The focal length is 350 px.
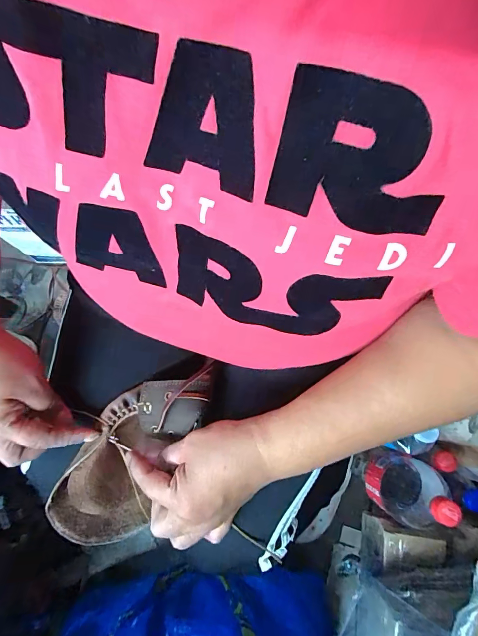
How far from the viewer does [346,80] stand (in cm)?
12.1

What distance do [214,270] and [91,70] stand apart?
0.324 ft

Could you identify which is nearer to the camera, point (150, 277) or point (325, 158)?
point (325, 158)

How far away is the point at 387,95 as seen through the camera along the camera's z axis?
120 millimetres

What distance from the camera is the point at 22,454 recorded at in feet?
1.00

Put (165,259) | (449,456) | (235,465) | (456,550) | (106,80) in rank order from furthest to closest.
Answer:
(449,456) → (456,550) → (235,465) → (165,259) → (106,80)

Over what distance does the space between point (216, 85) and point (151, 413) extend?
0.899ft

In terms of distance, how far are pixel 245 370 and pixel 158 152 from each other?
236 mm

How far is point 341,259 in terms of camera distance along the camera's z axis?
0.15 metres

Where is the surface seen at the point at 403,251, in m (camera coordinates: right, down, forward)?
(0.071, -0.029, 0.152)

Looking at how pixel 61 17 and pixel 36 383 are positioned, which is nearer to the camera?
pixel 61 17

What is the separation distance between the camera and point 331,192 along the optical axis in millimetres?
142

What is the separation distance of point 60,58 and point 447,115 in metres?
0.15

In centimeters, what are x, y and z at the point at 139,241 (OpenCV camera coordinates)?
(-5.4, -4.1, 19.0)

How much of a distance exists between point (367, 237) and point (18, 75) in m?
0.16

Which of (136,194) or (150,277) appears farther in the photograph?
(150,277)

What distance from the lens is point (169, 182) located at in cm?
16.9

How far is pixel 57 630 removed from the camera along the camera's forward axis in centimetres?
60.8

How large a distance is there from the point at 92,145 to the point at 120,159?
0.01 meters

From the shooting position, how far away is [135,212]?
0.580 feet

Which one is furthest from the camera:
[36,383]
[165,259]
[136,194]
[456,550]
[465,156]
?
[456,550]

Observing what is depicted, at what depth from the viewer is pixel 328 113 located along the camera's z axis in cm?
12.9

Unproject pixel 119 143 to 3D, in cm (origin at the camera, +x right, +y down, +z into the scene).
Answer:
(-5.4, -8.0, 16.0)
